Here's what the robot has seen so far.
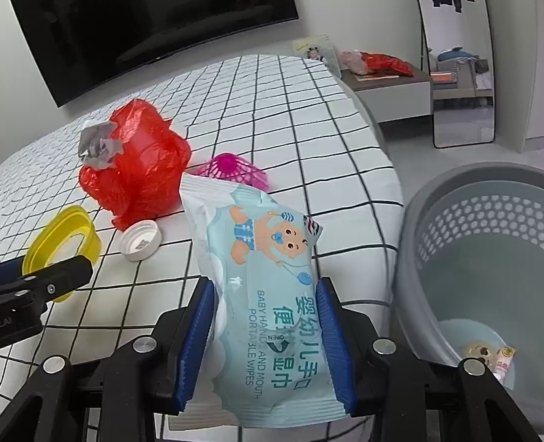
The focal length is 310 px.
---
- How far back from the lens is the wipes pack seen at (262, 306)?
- Roughly 10.9 centimeters.
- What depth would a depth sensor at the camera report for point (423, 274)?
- Roughly 30.1 centimeters.
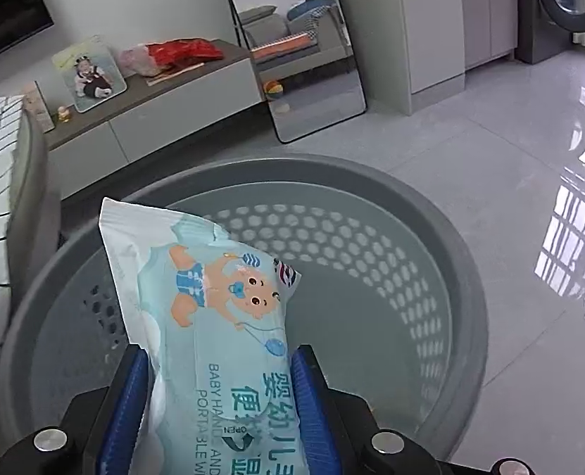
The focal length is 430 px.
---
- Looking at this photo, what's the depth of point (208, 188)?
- Roughly 31.2 centimeters.
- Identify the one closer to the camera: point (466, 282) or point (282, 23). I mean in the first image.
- Point (466, 282).
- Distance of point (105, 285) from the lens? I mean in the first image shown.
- Roughly 22.7 centimeters.
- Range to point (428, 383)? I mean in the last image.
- Roughly 23.0 centimeters.
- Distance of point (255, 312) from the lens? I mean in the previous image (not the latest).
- Roughly 10.7 centimeters.
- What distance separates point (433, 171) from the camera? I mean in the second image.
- Roughly 138.8 centimeters.
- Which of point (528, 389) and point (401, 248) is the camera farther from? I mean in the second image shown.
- Point (528, 389).
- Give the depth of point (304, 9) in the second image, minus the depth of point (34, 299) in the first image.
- 137.0 centimeters.
